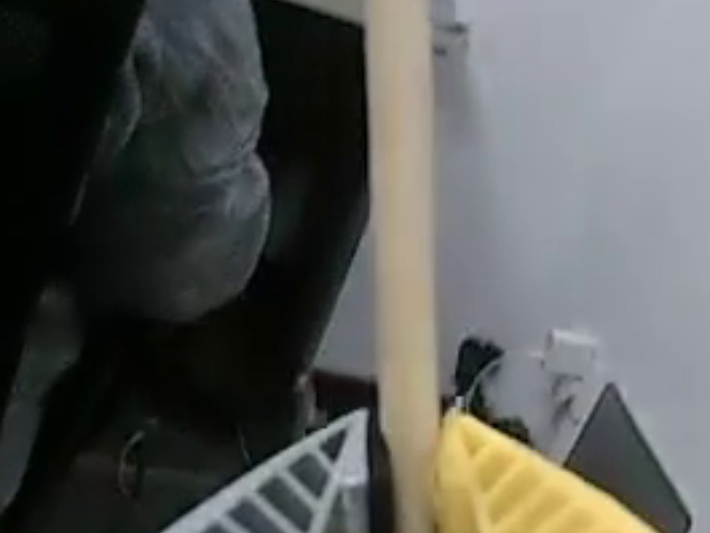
A string stretched from the point at (x=478, y=231) to the point at (x=601, y=333) would measure 0.26 metres.
The point at (x=478, y=231) has a depth from the camera of 1.65 metres.
A straight line from the point at (x=574, y=156) to the point at (x=574, y=389) would be 0.30 metres long.
The camera is separated from the point at (x=574, y=389) by 1.52 metres.
